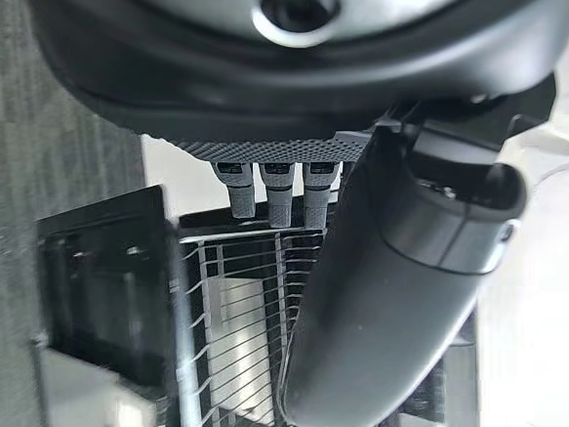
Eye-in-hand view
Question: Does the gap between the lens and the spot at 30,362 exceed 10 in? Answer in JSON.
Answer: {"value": true}

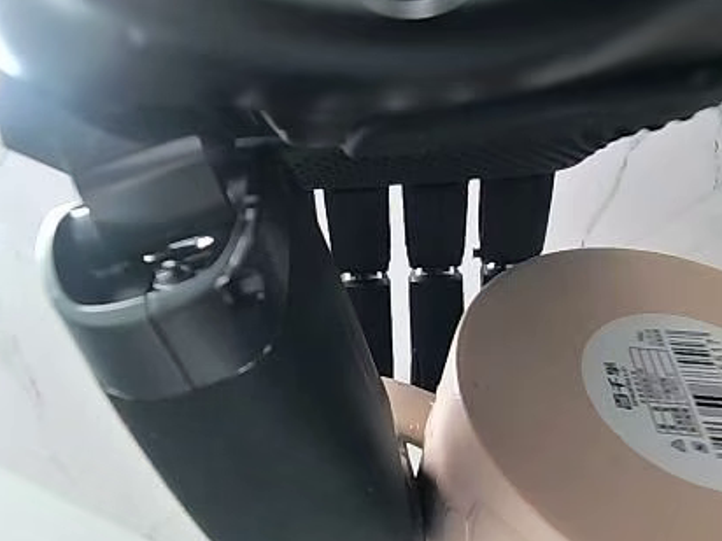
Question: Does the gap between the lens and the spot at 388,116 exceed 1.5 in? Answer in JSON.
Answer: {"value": true}

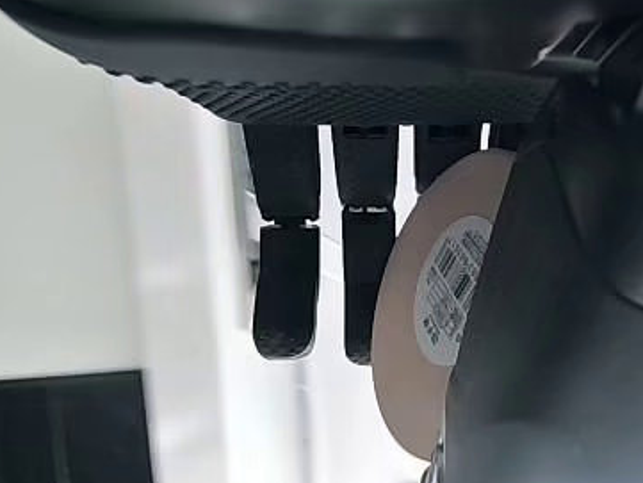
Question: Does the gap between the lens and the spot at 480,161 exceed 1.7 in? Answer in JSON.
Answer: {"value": true}

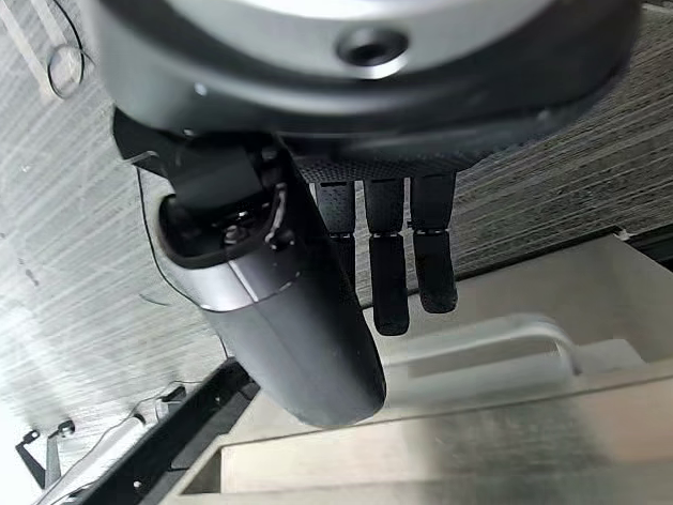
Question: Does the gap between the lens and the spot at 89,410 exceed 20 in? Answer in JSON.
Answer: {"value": true}

